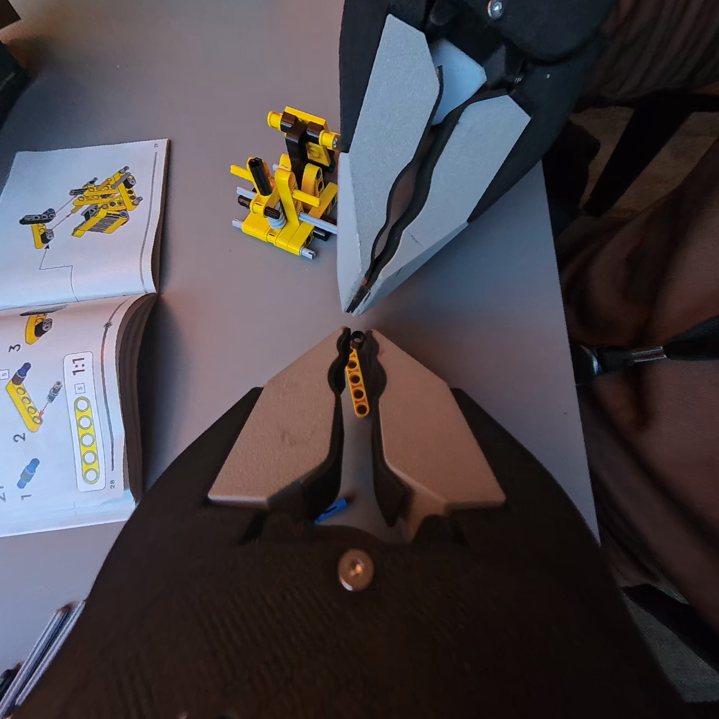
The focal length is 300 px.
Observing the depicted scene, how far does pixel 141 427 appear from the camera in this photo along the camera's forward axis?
156mm

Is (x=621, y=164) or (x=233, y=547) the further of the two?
(x=621, y=164)

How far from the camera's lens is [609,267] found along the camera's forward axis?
9.47 inches

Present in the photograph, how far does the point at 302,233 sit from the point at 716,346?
0.23 meters

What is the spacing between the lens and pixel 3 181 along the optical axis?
0.659 feet

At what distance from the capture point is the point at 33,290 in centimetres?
17.2

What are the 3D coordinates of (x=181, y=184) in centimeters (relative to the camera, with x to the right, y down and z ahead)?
(-11.8, -11.6, 20.0)

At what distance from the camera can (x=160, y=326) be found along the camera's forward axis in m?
0.17

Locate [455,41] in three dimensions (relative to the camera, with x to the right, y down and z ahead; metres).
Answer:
(0.035, -0.118, 0.112)

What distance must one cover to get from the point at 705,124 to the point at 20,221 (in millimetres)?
1905

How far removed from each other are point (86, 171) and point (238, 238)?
0.12 metres

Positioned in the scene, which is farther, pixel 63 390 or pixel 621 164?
pixel 621 164

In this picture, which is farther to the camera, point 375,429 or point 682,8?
point 682,8

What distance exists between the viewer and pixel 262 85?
8.84 inches

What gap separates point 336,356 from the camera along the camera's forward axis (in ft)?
0.36

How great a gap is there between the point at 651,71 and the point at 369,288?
0.972ft

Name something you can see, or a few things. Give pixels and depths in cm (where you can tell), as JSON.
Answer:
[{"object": "black pin", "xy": [356, 337]}, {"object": "yellow model", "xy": [286, 187], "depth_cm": 15.5}, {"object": "yellow five-hole beam", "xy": [357, 383], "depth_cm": 15.7}]

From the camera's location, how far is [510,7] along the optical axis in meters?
0.10
